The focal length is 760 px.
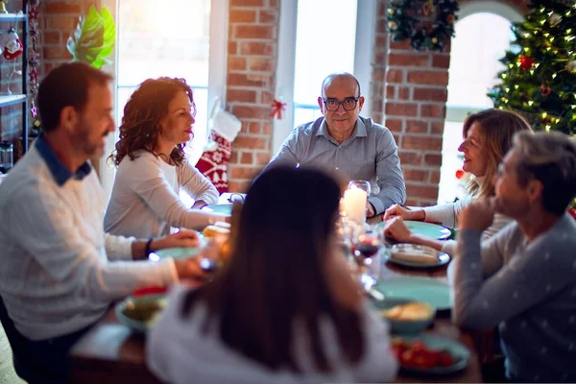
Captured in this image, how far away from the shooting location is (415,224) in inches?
112

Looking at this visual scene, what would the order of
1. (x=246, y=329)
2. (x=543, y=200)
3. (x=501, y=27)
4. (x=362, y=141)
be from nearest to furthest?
(x=246, y=329)
(x=543, y=200)
(x=362, y=141)
(x=501, y=27)

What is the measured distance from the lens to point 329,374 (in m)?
1.21

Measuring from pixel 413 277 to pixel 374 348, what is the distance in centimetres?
86

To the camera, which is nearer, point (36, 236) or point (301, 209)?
point (301, 209)

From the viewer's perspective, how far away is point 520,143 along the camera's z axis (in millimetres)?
1829

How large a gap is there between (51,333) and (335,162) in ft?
6.12

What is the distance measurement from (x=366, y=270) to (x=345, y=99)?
1.54 meters

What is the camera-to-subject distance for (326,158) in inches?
139

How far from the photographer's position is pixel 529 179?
70.5 inches

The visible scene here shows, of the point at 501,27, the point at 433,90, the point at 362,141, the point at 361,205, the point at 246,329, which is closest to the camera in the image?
the point at 246,329

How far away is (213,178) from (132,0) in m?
1.18

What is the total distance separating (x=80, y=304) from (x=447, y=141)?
4.56m

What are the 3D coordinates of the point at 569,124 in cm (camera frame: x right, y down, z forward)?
(143, -34, 384)

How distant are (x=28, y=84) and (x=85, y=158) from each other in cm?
255

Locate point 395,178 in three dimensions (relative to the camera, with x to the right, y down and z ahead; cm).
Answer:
(48, -6, 339)

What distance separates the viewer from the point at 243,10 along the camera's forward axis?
4.35 meters

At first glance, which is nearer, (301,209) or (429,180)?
(301,209)

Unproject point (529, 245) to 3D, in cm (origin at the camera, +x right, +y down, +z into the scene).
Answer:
(57, 13, 180)

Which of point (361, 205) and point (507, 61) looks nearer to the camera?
point (361, 205)

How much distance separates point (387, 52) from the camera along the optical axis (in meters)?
4.26

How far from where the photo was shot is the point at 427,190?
14.3 ft

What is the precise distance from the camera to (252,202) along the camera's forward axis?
1.24m
